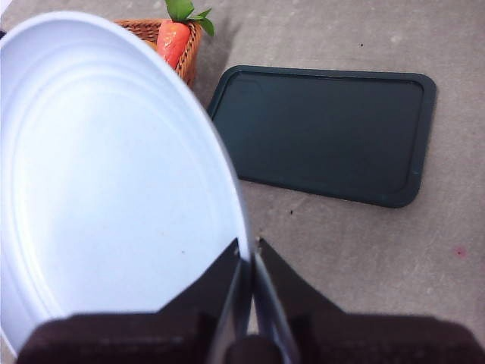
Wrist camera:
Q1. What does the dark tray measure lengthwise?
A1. I'd guess 26.9 centimetres.

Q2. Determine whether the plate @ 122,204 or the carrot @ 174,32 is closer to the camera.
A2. The plate sits closer.

